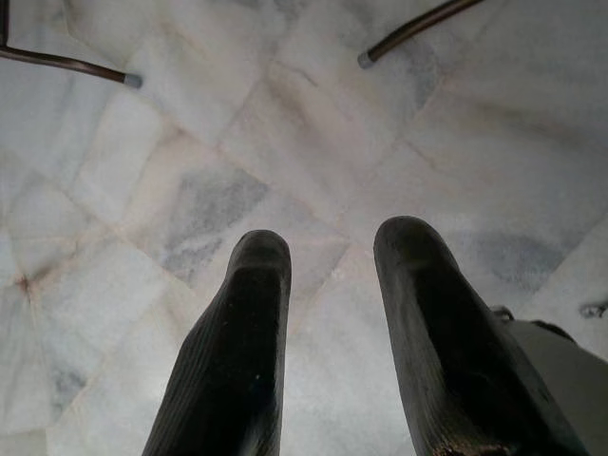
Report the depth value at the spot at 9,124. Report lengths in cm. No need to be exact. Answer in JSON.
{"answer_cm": 86}
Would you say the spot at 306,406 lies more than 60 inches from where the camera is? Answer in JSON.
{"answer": false}
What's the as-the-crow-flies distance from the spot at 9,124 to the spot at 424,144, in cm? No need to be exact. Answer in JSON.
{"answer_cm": 89}
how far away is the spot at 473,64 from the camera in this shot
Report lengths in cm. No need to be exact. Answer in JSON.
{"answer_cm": 61}
